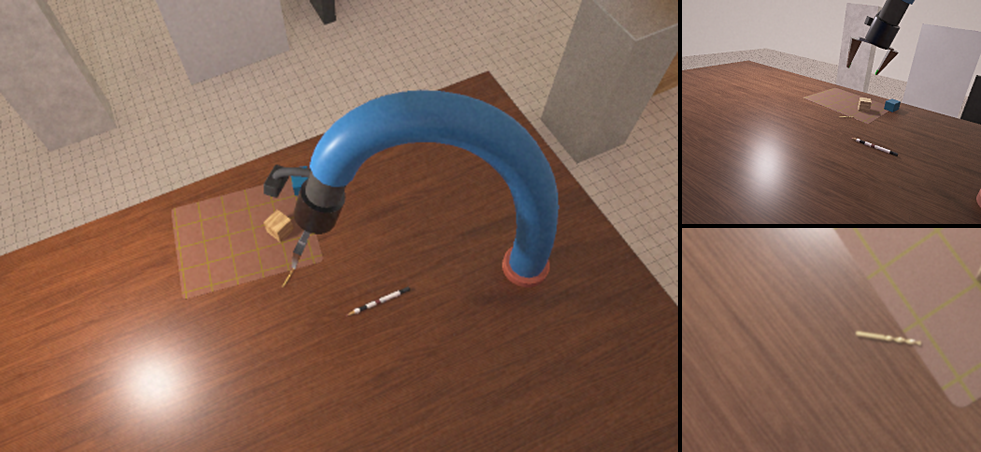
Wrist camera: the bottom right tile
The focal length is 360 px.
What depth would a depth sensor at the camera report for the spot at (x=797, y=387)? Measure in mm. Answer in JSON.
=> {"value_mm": 319}
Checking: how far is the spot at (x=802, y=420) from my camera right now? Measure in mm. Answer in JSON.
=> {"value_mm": 316}
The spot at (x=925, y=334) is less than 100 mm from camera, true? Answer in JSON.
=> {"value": false}
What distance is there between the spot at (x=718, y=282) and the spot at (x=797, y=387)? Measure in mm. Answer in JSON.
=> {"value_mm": 125}
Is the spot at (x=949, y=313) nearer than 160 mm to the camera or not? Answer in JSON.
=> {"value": false}
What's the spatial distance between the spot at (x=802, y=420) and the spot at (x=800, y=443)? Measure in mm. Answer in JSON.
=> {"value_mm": 19}
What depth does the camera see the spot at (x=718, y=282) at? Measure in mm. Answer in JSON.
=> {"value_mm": 343}
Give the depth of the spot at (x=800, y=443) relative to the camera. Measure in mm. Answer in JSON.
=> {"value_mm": 316}
